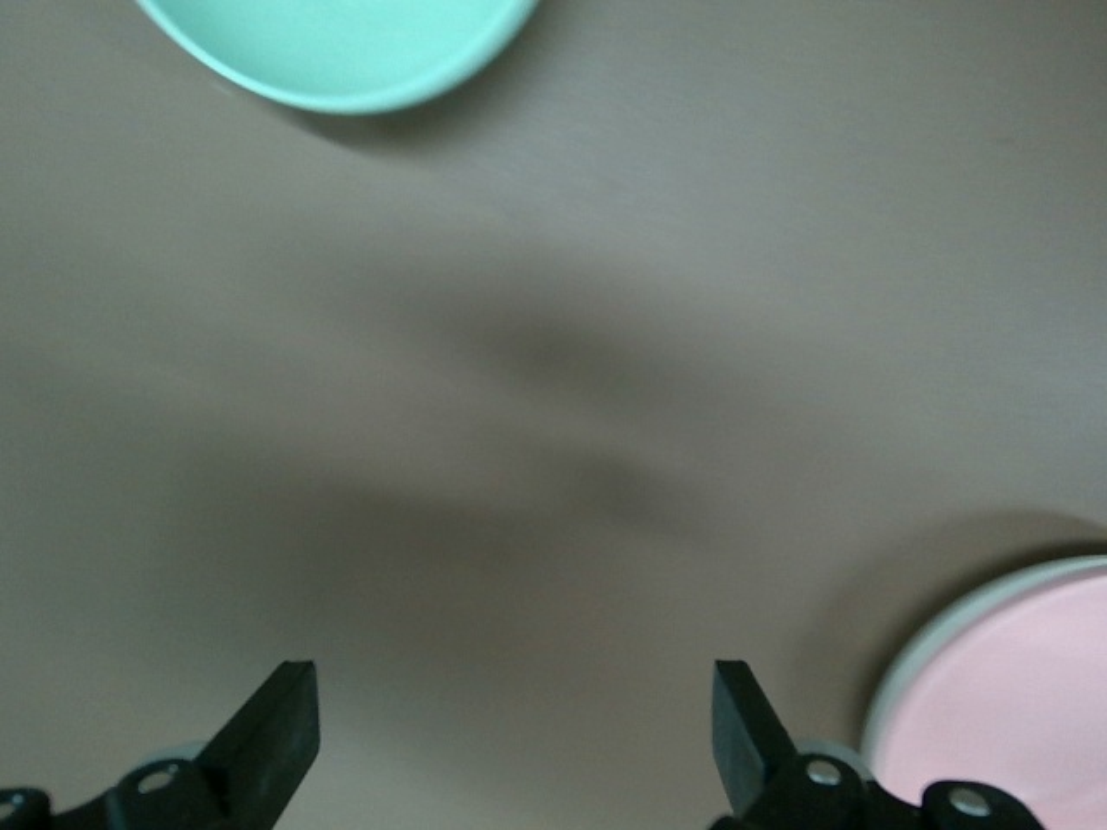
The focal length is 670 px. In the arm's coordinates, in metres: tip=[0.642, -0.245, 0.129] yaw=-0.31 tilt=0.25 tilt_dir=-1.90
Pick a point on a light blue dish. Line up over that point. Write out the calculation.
Light blue dish: pixel (324, 56)
Going straight down, the gripper lands at: (536, 457)
Error right in the image ≈ -0.069 m
Error up in the image ≈ 0.159 m
Image right, in the arm's axes = (cos(yaw), sin(yaw)) = (cos(-0.31), sin(-0.31)) = (0.952, -0.305)
Image up, in the arm's axes = (-sin(yaw), cos(yaw)) = (0.305, 0.952)
Move = error right × image right + error up × image up = -0.069 × (0.952, -0.305) + 0.159 × (0.305, 0.952) = (-0.017, 0.172) m
Target = tip + move = (0.642, -0.245) + (-0.017, 0.172) = (0.625, -0.073) m
Length of the move = √((-0.017)² + 0.172²) = 0.173 m
Lined up to begin with (within 0.02 m)? 0.173 ≥ 0.02, so no
